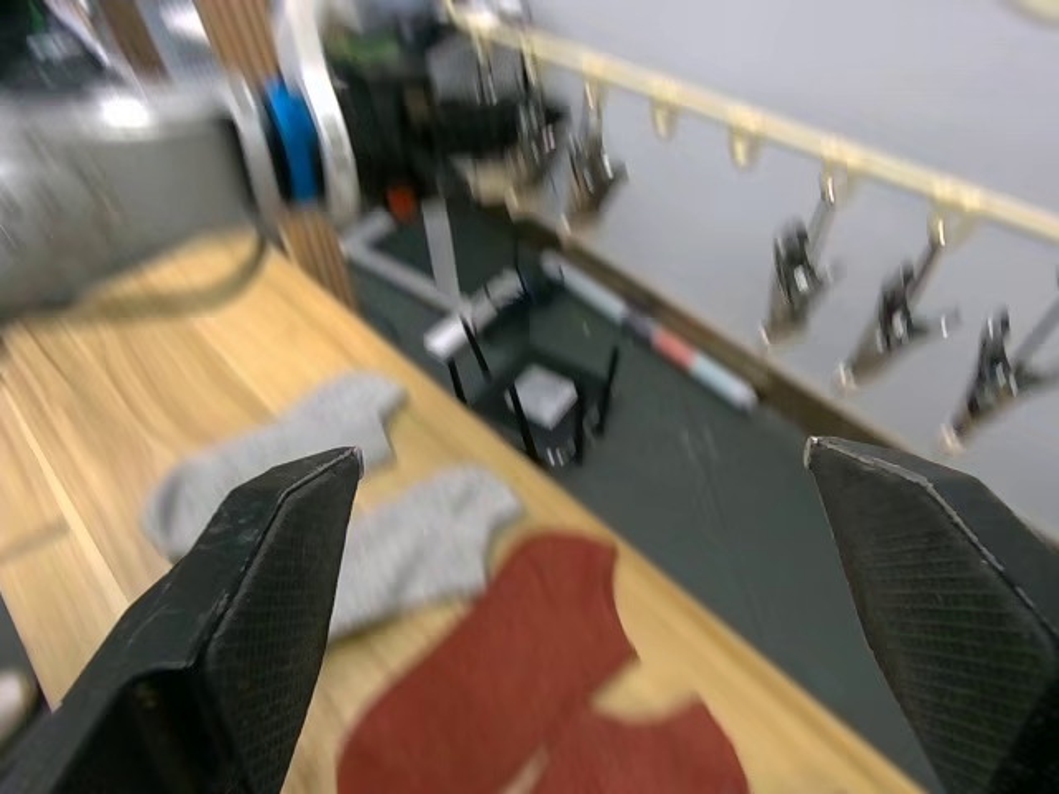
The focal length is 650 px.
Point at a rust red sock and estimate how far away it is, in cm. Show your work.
Location: (460, 723)
Edges: (444, 641), (546, 735)
Apparent size = √((546 − 444)² + (735 − 641)²) = 139 px
True size ≈ 7.3 cm
Distance from the camera = focal length × true size ÷ apparent size = 650 × 7.3 ÷ 139 = 34.1 cm
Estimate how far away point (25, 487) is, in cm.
43.2
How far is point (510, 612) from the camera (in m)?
0.363
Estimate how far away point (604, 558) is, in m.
0.384
